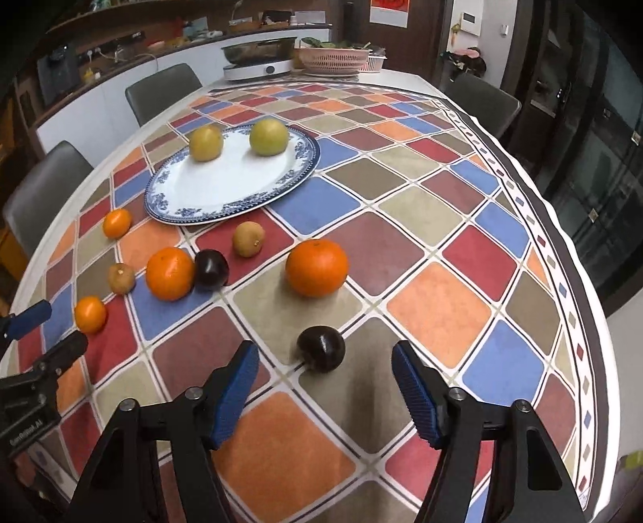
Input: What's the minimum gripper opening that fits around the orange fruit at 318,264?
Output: Maybe 0.039 m.
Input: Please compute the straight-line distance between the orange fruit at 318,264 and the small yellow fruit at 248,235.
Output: Around 0.063 m, point to point.
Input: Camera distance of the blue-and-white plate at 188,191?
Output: 0.237 m or so.
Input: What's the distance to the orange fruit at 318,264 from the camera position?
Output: Maybe 0.147 m.
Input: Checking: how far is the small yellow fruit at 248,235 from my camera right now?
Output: Estimated at 0.175 m.
